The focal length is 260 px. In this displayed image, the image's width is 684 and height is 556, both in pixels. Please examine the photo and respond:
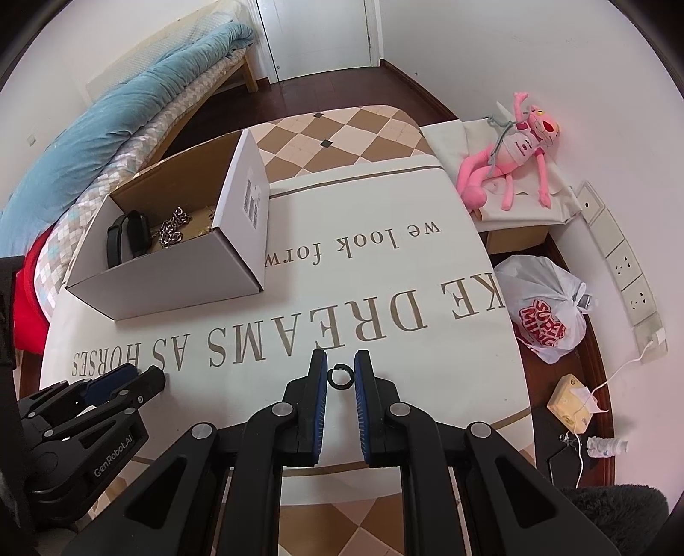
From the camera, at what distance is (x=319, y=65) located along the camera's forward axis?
161.5cm

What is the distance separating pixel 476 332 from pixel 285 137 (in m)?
0.310

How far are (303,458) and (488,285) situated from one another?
16.9 cm

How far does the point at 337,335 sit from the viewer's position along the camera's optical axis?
16.8 cm

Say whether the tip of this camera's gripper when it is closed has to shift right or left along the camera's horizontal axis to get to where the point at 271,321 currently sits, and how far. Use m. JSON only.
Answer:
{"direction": "left", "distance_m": 0.049}

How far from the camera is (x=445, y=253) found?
0.187 m

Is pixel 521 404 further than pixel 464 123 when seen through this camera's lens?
No

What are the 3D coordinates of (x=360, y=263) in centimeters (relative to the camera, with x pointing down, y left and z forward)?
(-2.0, -1.5, 19.1)

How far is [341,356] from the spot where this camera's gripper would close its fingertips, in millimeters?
33

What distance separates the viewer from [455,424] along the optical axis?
0.435ft

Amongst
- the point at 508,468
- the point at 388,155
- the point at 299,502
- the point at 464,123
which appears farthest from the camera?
the point at 464,123

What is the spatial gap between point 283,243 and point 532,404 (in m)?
0.676

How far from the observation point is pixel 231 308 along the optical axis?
187 mm

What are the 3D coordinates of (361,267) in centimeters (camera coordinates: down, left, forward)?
(-1.7, -1.5, 18.9)

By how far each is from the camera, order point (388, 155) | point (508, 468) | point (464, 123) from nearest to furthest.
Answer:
point (508, 468)
point (388, 155)
point (464, 123)

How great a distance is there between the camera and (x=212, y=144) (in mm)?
188

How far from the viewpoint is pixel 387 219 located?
0.208m

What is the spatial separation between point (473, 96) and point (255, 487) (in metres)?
1.211

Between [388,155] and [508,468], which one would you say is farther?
[388,155]

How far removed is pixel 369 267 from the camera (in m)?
0.189

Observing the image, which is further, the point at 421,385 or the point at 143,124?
the point at 143,124

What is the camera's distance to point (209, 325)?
7.20 inches

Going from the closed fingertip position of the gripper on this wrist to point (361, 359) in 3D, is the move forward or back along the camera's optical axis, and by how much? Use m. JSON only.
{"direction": "back", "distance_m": 0.022}

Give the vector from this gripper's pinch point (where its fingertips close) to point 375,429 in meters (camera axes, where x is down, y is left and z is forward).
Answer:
(0.004, -0.009, -0.059)

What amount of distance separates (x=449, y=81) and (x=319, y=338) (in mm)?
1326

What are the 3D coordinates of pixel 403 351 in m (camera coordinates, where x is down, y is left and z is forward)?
(0.038, -0.039, 0.158)

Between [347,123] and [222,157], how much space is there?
17.7 centimetres
